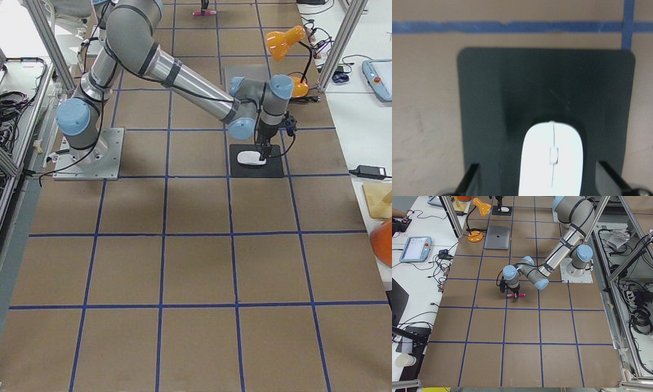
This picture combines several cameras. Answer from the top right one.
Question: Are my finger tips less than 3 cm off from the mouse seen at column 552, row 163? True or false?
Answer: True

